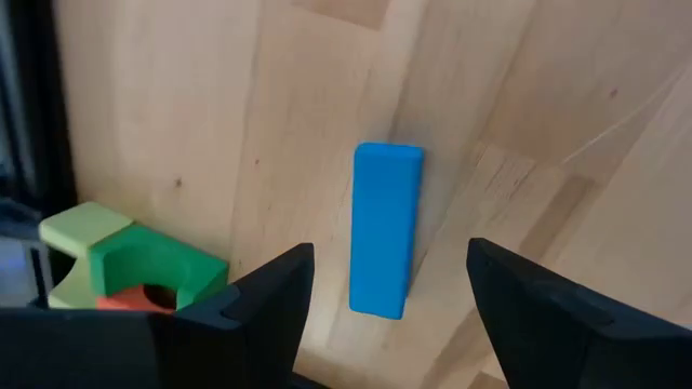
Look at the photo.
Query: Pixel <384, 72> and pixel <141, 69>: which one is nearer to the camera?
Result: Pixel <384, 72>
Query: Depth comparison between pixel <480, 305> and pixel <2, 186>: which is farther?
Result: Pixel <2, 186>
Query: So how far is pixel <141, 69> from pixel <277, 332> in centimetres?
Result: 14.9 cm
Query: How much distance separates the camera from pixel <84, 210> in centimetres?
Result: 19.5 cm
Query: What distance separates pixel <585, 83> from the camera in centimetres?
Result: 11.5 cm
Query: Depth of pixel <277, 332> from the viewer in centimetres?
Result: 7.1 cm
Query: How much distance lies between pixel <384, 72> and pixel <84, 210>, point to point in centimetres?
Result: 18.2 cm
